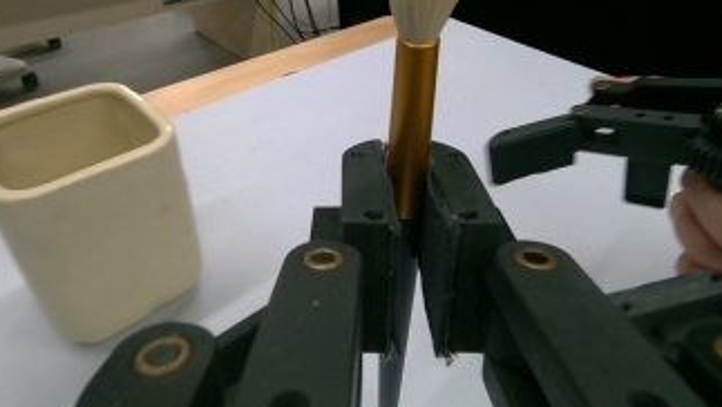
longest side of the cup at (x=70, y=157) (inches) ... 5
